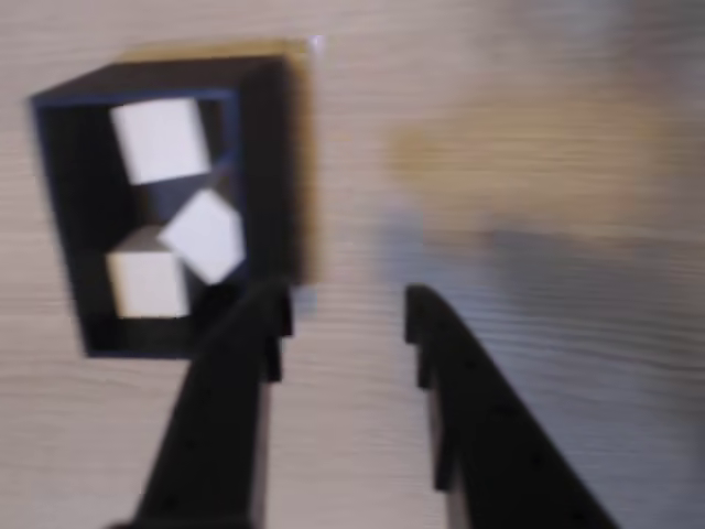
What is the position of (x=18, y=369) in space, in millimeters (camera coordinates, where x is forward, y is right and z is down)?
(221, -178, 66)

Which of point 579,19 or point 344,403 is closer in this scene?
point 579,19

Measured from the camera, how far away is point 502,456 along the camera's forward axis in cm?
7.2

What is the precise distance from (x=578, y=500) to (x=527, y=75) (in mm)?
146

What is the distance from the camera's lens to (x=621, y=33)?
15.0cm

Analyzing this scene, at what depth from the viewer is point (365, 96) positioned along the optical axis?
17.3 centimetres

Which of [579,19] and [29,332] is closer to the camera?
[579,19]

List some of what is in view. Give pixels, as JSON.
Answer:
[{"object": "box", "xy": [278, 165]}]

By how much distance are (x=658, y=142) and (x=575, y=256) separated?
57 millimetres

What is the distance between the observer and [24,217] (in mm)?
189

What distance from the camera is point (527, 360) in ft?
0.626

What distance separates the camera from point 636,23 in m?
0.147

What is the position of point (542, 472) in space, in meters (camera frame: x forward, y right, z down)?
(0.067, 0.031, 0.035)

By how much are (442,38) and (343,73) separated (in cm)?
3.8

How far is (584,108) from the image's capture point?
0.532 feet

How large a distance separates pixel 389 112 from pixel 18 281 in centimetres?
18.7

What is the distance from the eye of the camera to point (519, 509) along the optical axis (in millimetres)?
62
